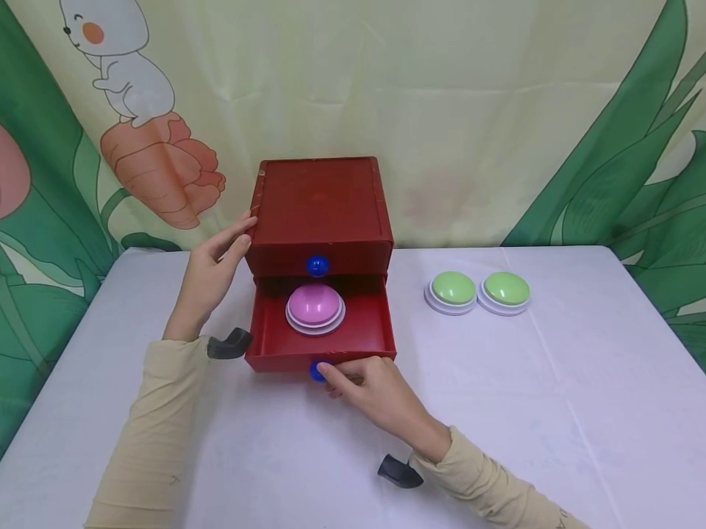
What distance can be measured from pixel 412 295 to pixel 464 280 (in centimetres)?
9.6

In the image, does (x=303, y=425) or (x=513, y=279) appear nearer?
(x=303, y=425)

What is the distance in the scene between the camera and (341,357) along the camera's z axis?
1.373 ft

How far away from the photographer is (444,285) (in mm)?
624

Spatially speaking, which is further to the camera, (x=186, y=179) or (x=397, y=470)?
(x=186, y=179)

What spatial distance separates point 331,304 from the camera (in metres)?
0.484

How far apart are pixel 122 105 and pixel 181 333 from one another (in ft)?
1.232

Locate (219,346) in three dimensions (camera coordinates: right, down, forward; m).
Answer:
(-0.153, 0.104, 0.381)

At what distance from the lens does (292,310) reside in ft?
1.573

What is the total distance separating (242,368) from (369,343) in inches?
8.06

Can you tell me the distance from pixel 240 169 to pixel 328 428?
47.1 centimetres

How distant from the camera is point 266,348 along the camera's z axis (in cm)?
47.2

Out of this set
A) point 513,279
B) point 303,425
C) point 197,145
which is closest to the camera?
point 303,425

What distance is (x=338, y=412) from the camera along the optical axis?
493 millimetres

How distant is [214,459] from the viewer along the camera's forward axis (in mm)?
442

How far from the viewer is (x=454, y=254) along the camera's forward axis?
27.76 inches

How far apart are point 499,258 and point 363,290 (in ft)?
1.068

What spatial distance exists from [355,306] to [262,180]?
0.826ft

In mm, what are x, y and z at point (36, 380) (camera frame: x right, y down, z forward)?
(-506, 206, 511)

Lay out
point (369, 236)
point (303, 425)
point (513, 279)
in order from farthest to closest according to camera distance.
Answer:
point (513, 279), point (303, 425), point (369, 236)

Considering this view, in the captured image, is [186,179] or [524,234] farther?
[524,234]

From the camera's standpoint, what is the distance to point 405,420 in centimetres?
35.8

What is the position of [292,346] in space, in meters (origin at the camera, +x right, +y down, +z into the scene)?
(-0.085, 0.127, 0.477)
